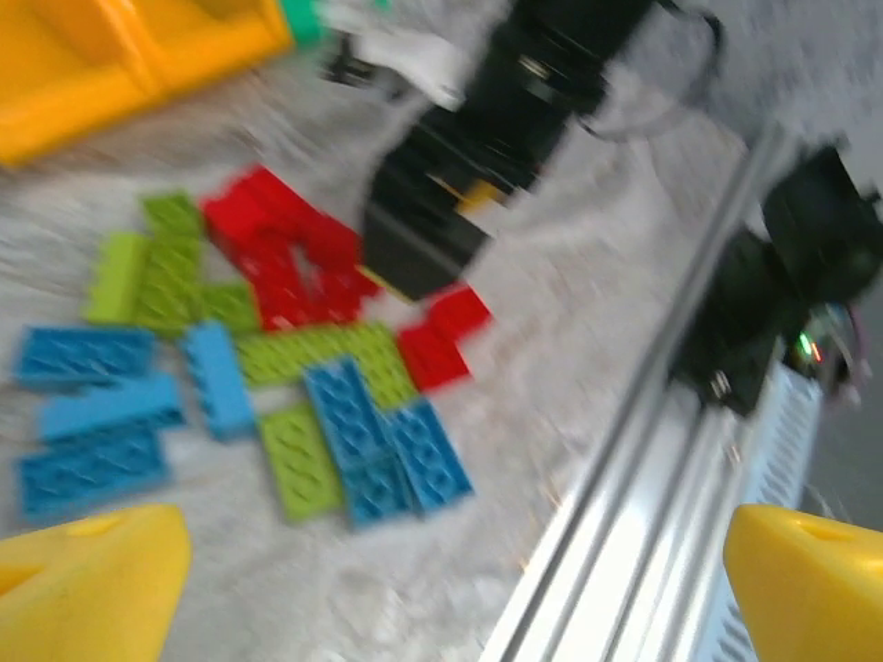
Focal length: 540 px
[request] After rotating the image 180 degrees, would the blue brick seen at <213, 364> be shown higher than the lime brick seen at <308, 482>?
[reply] No.
[request] Which would survive longer if the image were gradually cropped from the left: the blue brick seen at <213, 364> or the blue lego seen at <60, 357>?
[reply] The blue brick.
[request] If an object at the centre and the blue brick seen at <213, 364> were listed from left to right, would the blue brick seen at <213, 364> be listed after or before the centre object?
[reply] Before.
